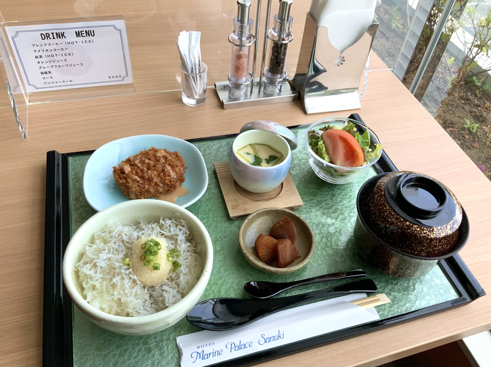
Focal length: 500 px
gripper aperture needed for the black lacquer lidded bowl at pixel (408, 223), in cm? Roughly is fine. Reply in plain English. A gripper closing on the black lacquer lidded bowl at pixel (408, 223) needs an opening of about 11 cm.
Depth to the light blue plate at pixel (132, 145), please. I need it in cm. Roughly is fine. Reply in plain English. Looking through the camera, the light blue plate at pixel (132, 145) is about 63 cm away.
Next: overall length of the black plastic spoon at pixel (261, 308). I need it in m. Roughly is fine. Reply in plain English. In the real world, the longest dimension of the black plastic spoon at pixel (261, 308) is about 0.19 m.
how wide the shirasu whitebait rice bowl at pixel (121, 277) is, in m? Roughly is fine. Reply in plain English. To grasp the shirasu whitebait rice bowl at pixel (121, 277), the gripper must open about 0.12 m.
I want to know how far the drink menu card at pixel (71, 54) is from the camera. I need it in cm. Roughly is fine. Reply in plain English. Looking through the camera, the drink menu card at pixel (71, 54) is about 66 cm away.
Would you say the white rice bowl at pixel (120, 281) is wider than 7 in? No.
